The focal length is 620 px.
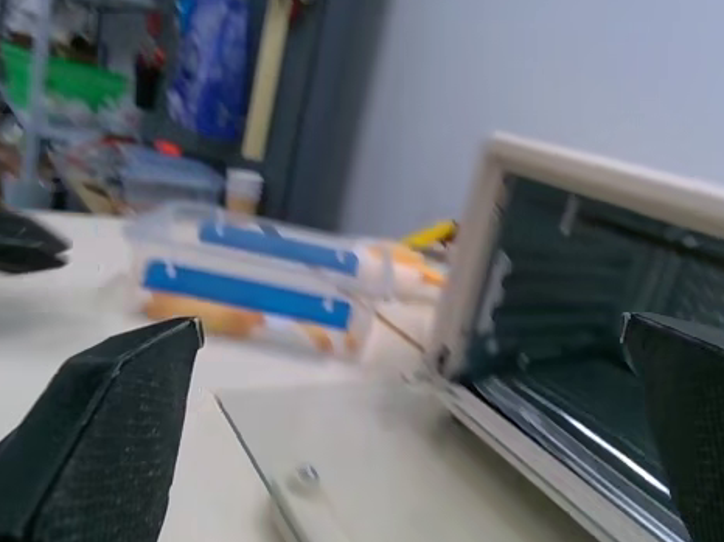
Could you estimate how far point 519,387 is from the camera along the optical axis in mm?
387

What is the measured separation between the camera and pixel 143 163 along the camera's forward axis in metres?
1.19

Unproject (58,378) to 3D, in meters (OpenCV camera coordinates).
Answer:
(-0.036, 0.013, 0.074)

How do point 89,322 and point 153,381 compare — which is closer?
point 153,381

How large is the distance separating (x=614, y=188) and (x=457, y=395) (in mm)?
156

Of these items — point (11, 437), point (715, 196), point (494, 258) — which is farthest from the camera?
point (494, 258)

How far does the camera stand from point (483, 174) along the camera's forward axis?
1.201ft

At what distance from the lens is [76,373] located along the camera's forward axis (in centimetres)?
7.4

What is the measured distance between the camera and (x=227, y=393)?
399 millimetres

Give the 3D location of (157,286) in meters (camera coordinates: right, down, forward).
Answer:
(-0.143, 0.011, 0.437)

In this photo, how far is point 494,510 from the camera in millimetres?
317

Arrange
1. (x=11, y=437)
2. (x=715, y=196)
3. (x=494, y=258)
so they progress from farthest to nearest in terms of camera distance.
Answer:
(x=494, y=258) > (x=715, y=196) > (x=11, y=437)

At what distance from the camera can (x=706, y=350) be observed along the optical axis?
0.251 feet

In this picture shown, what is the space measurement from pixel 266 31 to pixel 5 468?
44.52 inches

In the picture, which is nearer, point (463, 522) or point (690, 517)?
point (690, 517)

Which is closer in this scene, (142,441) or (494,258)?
(142,441)

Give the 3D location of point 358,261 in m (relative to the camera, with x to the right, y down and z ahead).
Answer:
(-0.003, -0.009, 0.589)

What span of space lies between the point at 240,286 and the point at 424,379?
15.0cm

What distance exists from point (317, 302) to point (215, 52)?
88.5 centimetres

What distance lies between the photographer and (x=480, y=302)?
1.257ft

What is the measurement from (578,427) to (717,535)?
29.6 cm

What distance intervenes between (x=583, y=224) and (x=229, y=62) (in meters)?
0.94

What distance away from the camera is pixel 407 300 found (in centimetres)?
64.9
